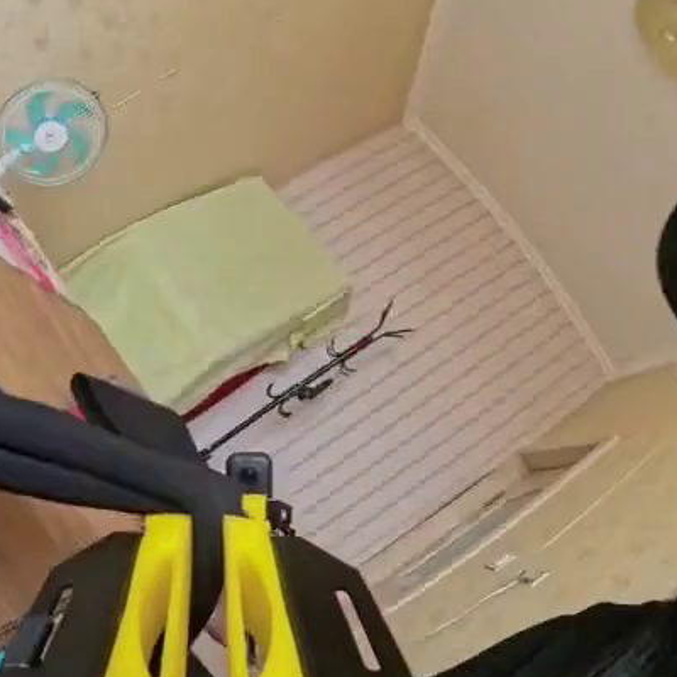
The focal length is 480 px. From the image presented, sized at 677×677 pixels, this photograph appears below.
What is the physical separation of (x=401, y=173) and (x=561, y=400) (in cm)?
170.3

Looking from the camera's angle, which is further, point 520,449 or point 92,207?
point 520,449

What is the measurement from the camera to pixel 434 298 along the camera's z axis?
2966mm

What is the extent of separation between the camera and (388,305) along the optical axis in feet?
9.483

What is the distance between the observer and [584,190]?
2578mm

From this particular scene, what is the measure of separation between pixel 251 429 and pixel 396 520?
965 millimetres

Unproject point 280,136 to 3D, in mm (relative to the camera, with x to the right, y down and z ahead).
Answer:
(-254, -1093, 2552)

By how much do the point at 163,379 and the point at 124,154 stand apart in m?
1.010

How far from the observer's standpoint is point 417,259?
301.4 centimetres

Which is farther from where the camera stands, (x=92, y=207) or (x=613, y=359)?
(x=613, y=359)

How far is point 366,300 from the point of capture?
9.401 feet

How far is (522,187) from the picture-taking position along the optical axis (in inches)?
115.48

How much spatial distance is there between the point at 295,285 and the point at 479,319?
1214 mm

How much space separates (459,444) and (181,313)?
1690mm

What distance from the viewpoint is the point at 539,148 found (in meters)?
2.638

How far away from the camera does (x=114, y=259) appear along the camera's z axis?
2.170 metres

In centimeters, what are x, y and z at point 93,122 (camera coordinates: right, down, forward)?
(-67.9, -72.2, 134.0)

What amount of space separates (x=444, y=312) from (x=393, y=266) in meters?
0.395

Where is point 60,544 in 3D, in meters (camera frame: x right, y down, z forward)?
(-0.279, 0.193, 0.391)

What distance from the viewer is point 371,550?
2502 millimetres

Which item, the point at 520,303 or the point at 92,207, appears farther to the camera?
the point at 520,303
